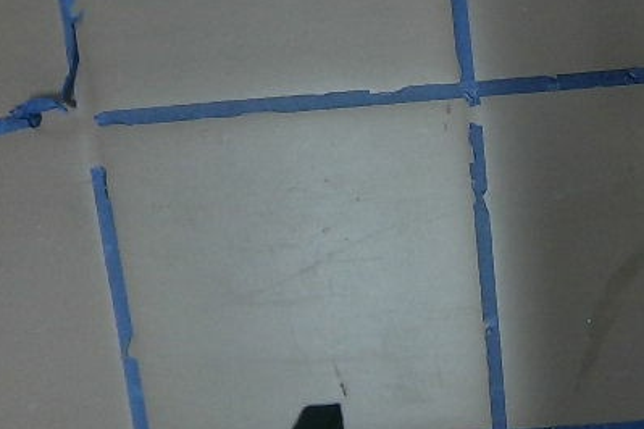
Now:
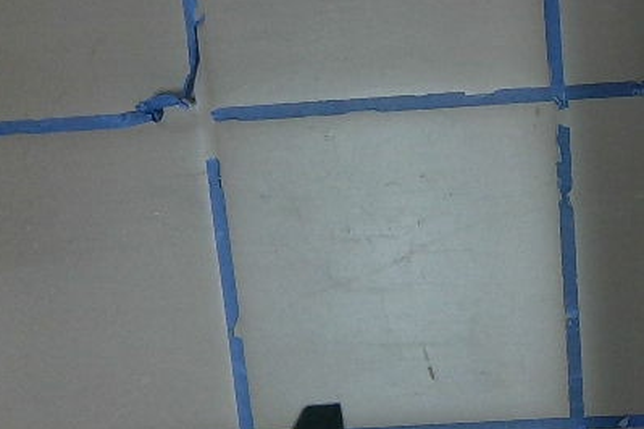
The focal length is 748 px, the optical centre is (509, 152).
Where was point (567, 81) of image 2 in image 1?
[477, 76]
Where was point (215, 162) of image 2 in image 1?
[100, 170]
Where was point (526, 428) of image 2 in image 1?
out of view
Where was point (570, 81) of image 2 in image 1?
[480, 76]
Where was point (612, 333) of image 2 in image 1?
[534, 341]
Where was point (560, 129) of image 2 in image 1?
[472, 128]
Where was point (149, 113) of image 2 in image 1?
[25, 119]
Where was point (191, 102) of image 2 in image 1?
[71, 106]
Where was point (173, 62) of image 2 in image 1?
[50, 62]
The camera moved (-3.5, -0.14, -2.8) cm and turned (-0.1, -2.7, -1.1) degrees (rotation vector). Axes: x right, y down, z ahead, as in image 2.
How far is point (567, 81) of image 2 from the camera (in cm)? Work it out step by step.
Match in image 1: (477, 76)
Lens distortion: small
Corrected for the turn = (477, 76) rotated by (0.1, 2.7, 1.1) degrees = (514, 74)
Shift in x = 514 - 567 = -53 px
Pixels from centre = 514 - 509 = 5 px
Depth = (focal length * move right - pixels from centre * move ahead) / shift = (748 * (-3.5) - 5 * (-2.8)) / (-53) = (-2618 - (-14)) / (-53) = -2604 / (-53) = 49.1 cm
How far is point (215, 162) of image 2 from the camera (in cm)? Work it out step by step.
Match in image 1: (100, 170)
Lens distortion: small
Corrected for the turn = (100, 170) rotated by (0.1, 2.7, 1.1) degrees = (144, 161)
Shift in x = 144 - 215 = -71 px
Pixels from centre = 144 - 509 = -365 px
Depth = (focal length * move right - pixels from centre * move ahead) / shift = (748 * (-3.5) - (-365) * (-2.8)) / (-71) = (-2618 - 1022) / (-71) = -3640 / (-71) = 51.3 cm
